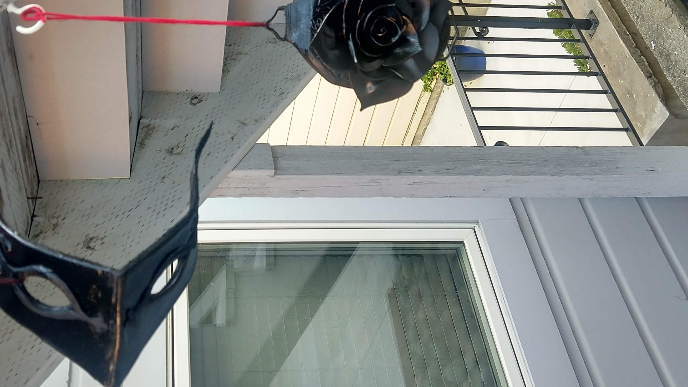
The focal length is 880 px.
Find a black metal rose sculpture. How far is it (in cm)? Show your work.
Location: (371, 27)
Edges: (284, 27), (450, 30)
Size in the image = √((450 - 284)² + (30 - 27)²) = 166 px
Actual size ≈ 15.2 cm
Distance from the camera = focal length · actual size / size in the image = 880 · 15.2 / 166 = 80.6 cm
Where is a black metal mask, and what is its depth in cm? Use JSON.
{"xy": [85, 284], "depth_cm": 56.8}
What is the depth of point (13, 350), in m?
0.844
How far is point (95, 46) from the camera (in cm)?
83.1
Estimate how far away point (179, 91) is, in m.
1.084
